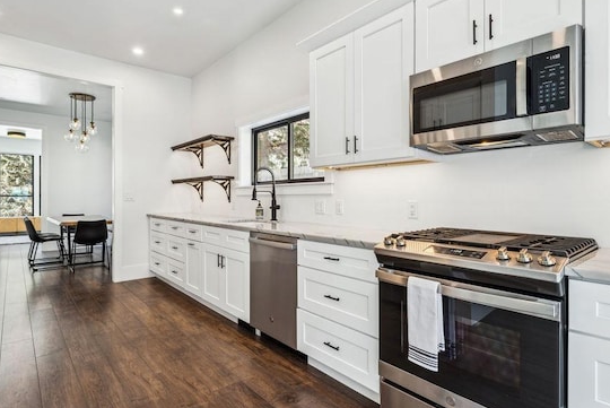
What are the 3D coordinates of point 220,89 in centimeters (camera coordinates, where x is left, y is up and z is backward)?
(109, 149, -473)

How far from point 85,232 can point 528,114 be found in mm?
5800

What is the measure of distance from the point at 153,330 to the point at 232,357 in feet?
3.08

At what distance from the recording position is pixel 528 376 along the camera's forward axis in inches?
51.6

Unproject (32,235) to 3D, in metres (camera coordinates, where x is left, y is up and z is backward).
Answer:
(4.29, -0.50, -5.76)

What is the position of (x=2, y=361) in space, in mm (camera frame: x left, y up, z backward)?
(2101, -1092, -2559)

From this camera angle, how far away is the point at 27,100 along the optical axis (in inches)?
256

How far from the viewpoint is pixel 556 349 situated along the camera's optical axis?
124 centimetres

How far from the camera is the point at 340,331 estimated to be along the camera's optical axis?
216 cm

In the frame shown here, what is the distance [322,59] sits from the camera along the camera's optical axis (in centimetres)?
260

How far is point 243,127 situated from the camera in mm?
4190

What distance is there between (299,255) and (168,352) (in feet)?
4.08

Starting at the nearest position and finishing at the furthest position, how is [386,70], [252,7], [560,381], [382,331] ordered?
[560,381] < [382,331] < [386,70] < [252,7]

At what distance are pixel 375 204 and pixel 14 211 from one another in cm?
1124

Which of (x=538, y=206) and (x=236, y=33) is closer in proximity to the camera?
(x=538, y=206)

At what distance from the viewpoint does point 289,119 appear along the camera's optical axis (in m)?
3.63

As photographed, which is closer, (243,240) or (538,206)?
(538,206)

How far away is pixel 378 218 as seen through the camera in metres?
2.57

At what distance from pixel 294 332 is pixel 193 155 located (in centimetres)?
374

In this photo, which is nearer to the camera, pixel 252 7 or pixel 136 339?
pixel 136 339

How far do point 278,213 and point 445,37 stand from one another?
222cm

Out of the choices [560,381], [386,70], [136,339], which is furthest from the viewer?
[136,339]

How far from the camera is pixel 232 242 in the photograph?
316 centimetres
